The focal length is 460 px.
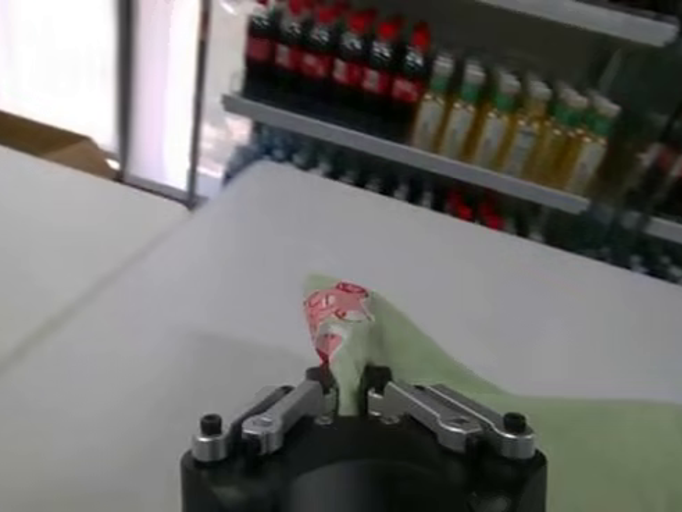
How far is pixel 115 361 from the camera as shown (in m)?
0.26

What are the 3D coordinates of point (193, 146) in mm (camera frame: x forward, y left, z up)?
(1070, 348, 257)

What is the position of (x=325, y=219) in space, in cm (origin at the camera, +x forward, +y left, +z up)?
(49.1, 1.7, 3.9)

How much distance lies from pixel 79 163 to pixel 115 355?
178.7 cm

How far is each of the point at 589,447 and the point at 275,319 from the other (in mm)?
225

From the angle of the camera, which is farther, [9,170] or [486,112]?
[486,112]

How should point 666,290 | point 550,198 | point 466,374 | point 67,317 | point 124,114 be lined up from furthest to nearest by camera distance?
1. point 124,114
2. point 550,198
3. point 666,290
4. point 466,374
5. point 67,317

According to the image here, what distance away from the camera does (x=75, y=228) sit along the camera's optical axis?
36.3 centimetres

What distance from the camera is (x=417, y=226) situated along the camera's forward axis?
1.753ft

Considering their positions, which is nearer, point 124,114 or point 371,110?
point 371,110

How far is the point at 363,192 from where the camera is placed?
57.7 centimetres

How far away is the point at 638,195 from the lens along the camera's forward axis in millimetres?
953

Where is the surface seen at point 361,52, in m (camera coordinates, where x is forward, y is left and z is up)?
(1.022, -0.045, 0.449)

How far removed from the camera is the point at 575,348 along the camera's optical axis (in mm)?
399

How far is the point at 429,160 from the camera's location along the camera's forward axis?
1.06 meters

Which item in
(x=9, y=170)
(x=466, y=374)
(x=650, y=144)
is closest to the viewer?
(x=466, y=374)

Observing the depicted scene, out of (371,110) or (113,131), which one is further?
(113,131)

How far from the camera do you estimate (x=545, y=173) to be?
1.07 m

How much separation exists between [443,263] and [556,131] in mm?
727

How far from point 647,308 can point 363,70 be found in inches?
30.12

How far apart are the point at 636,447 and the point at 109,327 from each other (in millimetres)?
356

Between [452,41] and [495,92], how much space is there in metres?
0.29

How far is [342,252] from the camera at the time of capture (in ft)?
1.44
